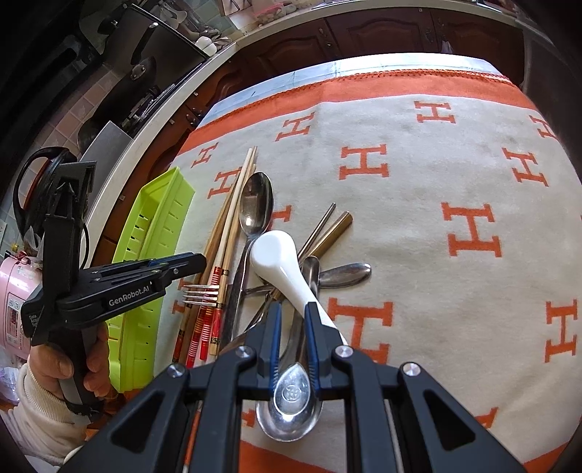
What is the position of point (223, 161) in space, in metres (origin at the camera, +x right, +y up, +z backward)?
(-0.099, 0.130, -0.294)

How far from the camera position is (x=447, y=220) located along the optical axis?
5.31 inches

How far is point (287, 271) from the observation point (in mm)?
153

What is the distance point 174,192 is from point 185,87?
0.431 m

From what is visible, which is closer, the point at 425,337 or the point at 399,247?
the point at 425,337

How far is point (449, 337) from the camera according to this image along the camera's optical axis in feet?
0.349

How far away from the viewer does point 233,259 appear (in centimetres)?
20.8

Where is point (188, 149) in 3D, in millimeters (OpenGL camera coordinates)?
(-212, 209, -388)

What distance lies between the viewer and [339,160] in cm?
20.1

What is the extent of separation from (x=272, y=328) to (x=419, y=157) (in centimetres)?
18.5

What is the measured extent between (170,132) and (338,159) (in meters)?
0.485

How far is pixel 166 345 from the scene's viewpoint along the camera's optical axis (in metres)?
0.205

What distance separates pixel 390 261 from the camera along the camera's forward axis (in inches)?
5.68

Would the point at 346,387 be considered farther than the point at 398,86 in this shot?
No

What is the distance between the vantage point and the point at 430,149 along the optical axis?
6.34 inches

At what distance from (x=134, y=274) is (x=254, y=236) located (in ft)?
0.363

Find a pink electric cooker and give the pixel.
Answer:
[14, 295]

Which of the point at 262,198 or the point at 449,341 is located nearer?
the point at 449,341
